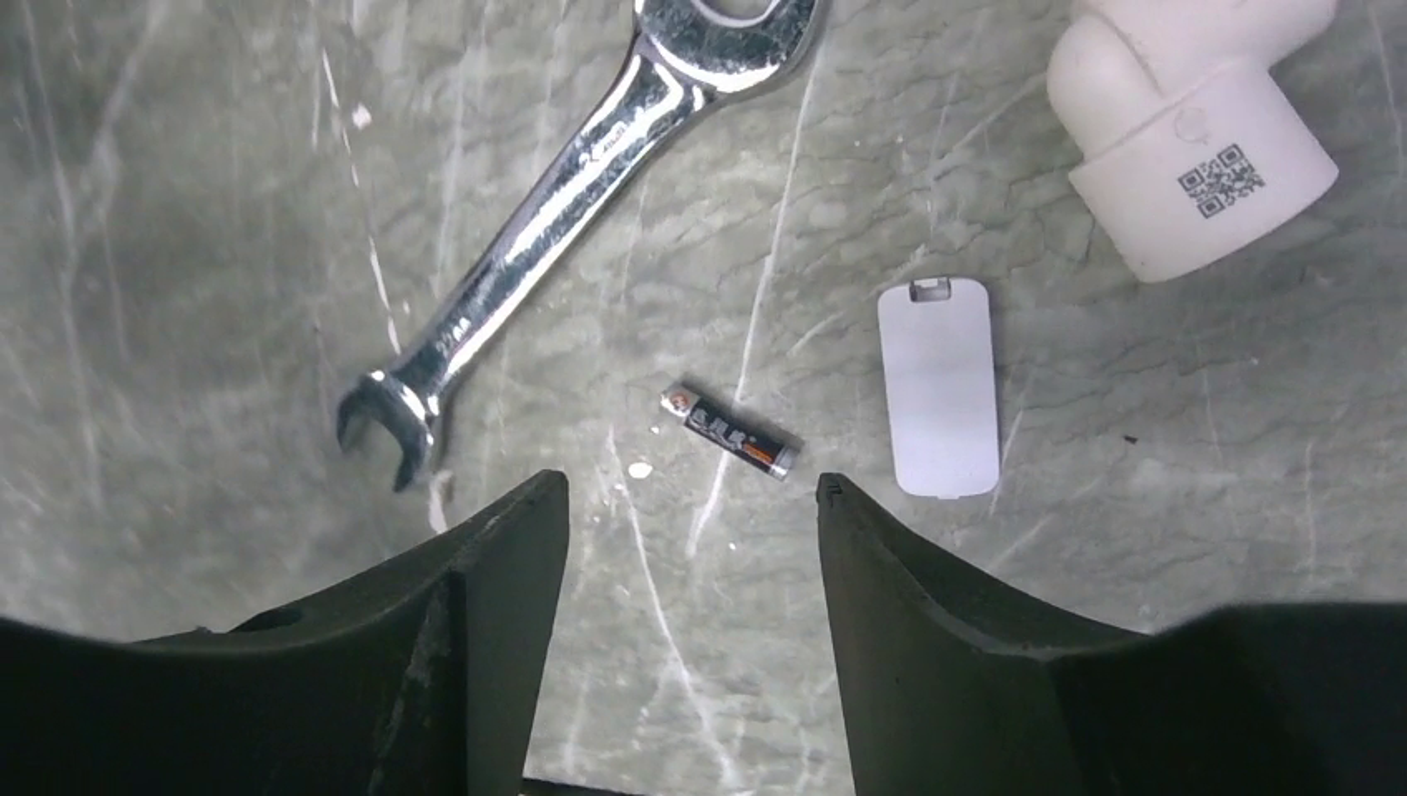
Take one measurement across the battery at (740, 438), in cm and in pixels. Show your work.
Actual size ~ 4.4 cm
Opposite edges: (662, 393), (790, 466)
Size in pixels = sqrt((790 - 662)**2 + (466 - 393)**2) = 147 px
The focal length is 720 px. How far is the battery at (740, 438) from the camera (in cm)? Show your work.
Distance = focal length * actual size / size in pixels = 720 * 4.4 / 147 = 21.6 cm
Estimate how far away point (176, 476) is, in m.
0.307
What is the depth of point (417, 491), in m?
0.265
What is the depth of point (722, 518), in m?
0.227
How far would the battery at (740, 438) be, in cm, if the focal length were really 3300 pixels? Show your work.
Distance = focal length * actual size / size in pixels = 3300 * 4.4 / 147 = 98.8 cm
